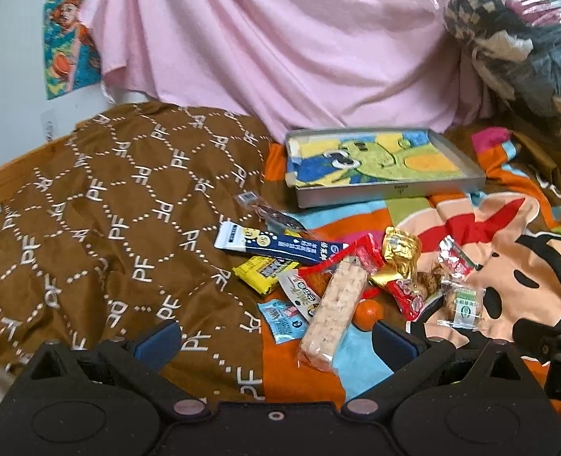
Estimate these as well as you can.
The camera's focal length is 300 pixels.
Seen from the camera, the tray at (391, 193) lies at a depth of 45 cm.
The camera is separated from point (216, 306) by 31 cm.
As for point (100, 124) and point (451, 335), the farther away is point (100, 124).
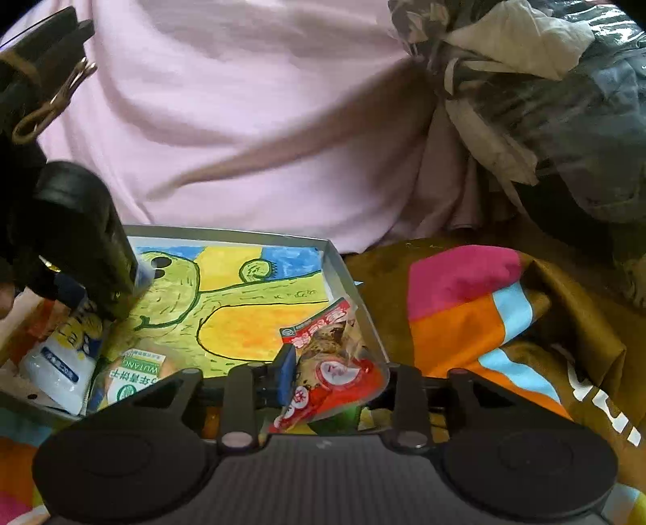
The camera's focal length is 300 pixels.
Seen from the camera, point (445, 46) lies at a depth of 19 cm.
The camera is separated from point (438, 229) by 36 cm.
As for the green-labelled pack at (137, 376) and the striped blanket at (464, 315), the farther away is the striped blanket.
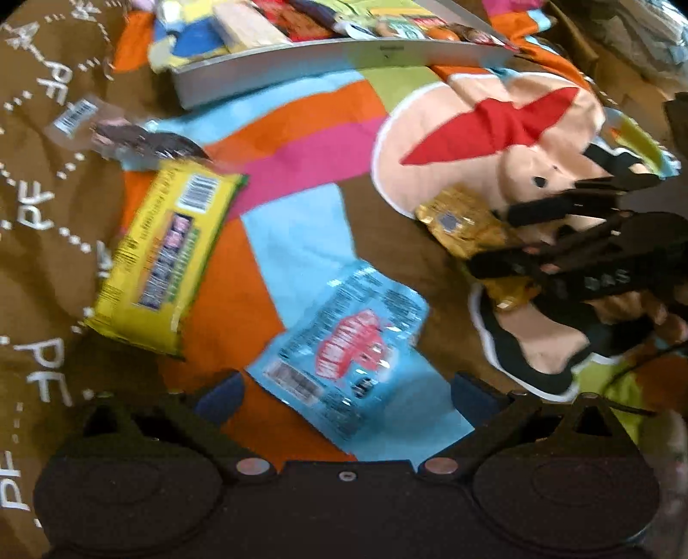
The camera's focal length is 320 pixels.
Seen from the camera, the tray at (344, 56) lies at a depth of 19 cm.
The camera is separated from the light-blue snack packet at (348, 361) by 15 cm.
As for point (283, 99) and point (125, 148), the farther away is point (283, 99).
